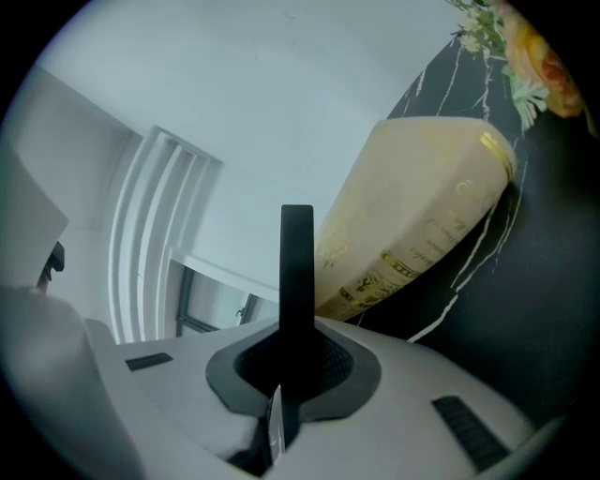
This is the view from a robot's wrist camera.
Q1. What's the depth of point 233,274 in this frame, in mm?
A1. approx. 1237 millimetres

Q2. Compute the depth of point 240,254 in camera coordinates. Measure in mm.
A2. approx. 1233 millimetres

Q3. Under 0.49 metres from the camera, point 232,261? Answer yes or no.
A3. no

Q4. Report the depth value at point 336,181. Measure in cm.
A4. approx. 80.9 centimetres

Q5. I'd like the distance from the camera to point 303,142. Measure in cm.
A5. approx. 55.8 centimetres

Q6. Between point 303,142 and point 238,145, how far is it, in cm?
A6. approx. 47.8 centimetres

